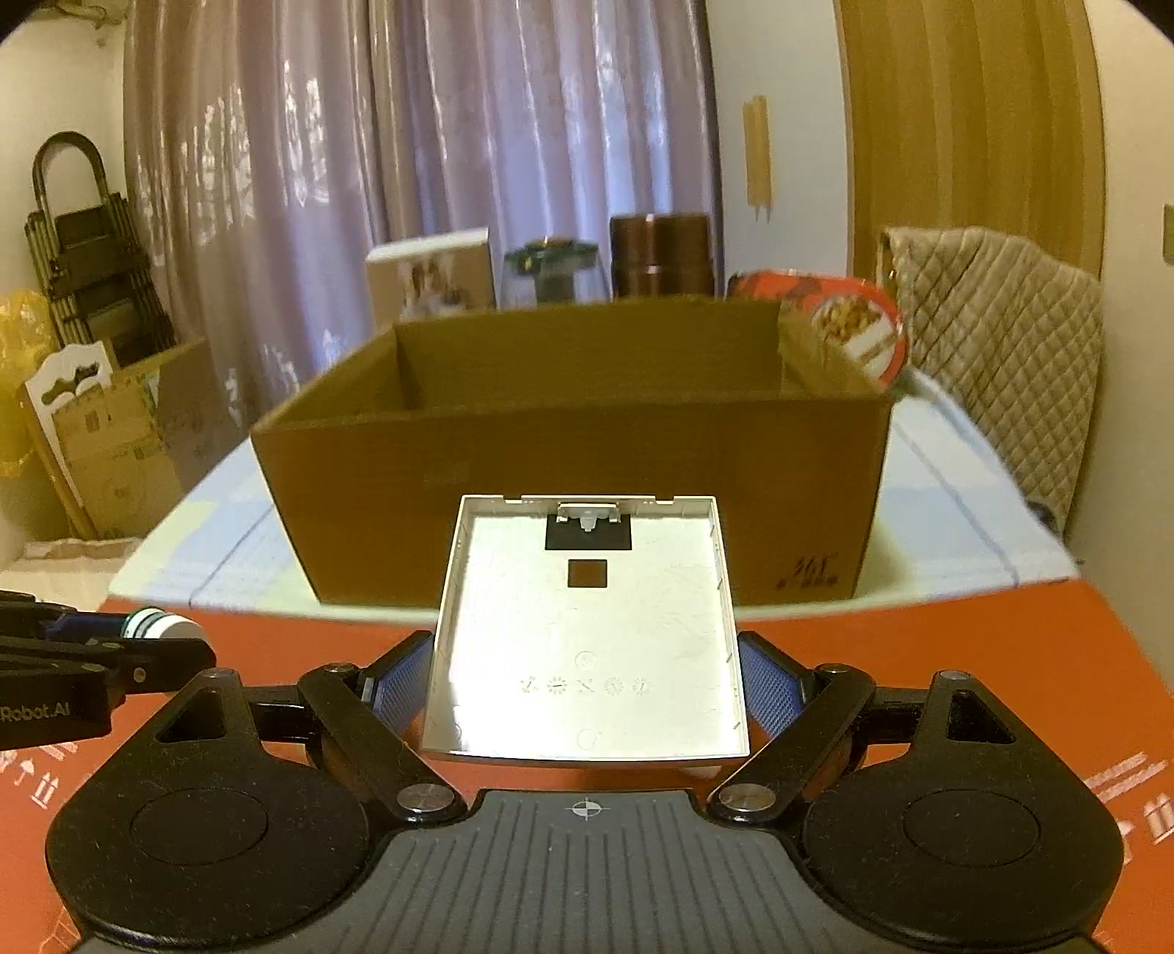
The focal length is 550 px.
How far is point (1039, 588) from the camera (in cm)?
27.0
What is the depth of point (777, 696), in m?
0.100
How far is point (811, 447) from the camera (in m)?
0.239
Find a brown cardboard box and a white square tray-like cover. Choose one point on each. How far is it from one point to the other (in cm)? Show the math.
Brown cardboard box: pixel (601, 425), depth ≈ 24.1 cm
White square tray-like cover: pixel (544, 667), depth ≈ 13.2 cm
Gap in the image plane ≈ 7.7 cm
Depth gap = 24.1 - 13.2 = 10.9 cm
Total distance = √(gap in the image plane² + depth gap²) = √(7.7² + 10.9²) = 13.3 cm
